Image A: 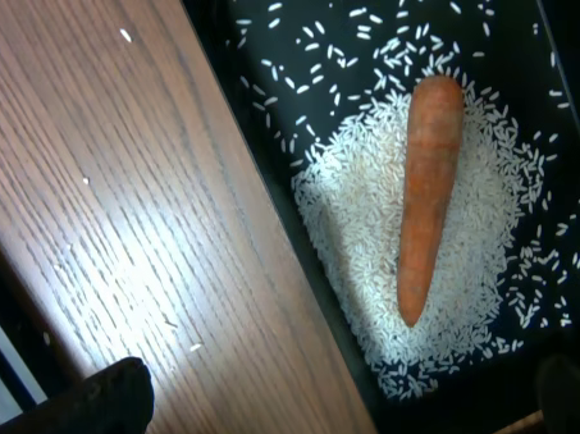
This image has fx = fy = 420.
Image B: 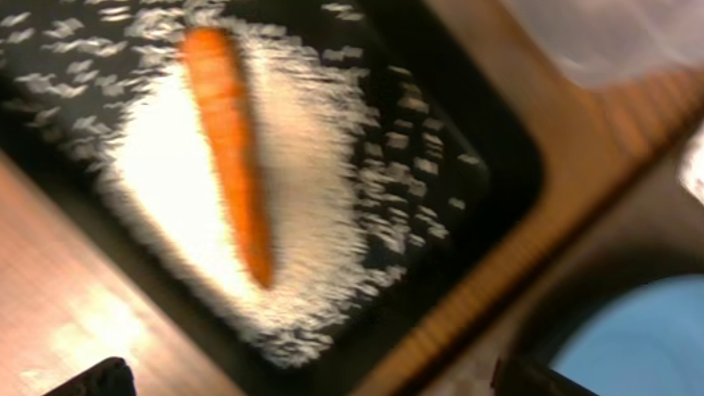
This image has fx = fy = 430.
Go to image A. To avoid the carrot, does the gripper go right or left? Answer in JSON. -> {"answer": "left"}
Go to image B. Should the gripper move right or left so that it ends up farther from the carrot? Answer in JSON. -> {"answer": "right"}
